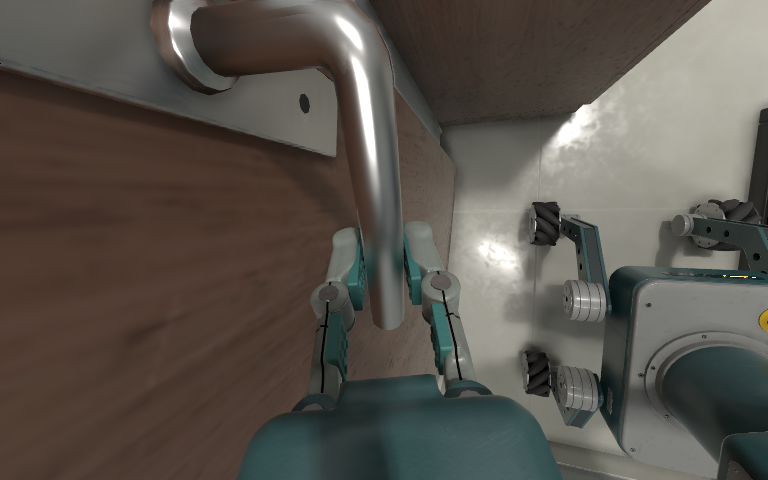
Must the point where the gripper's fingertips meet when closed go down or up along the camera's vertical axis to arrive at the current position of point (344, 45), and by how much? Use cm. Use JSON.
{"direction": "up", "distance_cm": 5.1}

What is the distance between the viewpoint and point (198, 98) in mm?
87

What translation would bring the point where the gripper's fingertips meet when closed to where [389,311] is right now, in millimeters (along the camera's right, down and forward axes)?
(2, 25, 4)

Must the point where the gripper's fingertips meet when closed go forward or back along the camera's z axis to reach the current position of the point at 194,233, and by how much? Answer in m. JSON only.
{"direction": "back", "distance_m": 0.024}

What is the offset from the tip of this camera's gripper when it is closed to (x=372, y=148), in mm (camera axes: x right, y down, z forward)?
(-3, -31, -42)

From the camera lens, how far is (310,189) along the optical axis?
0.158 metres

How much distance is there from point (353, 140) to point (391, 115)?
0.012m

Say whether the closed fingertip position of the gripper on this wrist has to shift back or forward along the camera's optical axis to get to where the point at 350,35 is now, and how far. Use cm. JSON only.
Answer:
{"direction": "back", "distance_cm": 5.5}

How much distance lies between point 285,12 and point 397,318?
0.373ft

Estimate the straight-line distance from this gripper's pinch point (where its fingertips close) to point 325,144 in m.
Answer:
0.078

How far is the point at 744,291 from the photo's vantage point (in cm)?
48.1

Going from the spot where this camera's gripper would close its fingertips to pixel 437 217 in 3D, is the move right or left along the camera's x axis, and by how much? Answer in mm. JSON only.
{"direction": "right", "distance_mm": 123}

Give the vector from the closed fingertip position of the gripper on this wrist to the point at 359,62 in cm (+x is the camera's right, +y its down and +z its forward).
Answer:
(-0.6, -4.8, -5.3)

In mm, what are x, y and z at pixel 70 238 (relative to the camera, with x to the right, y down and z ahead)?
(-73, 0, 67)

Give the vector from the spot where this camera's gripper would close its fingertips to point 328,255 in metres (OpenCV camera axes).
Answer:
(-0.036, 0.004, 0.066)

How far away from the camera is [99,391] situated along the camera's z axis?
7.5 centimetres

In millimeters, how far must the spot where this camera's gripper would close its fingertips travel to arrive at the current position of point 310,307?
76

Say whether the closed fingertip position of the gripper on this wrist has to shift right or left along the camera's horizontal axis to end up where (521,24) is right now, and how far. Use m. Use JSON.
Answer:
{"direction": "right", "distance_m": 0.207}

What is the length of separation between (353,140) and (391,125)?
0.036 ft

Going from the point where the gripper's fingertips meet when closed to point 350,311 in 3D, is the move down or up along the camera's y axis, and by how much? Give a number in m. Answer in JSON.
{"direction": "down", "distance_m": 0.018}
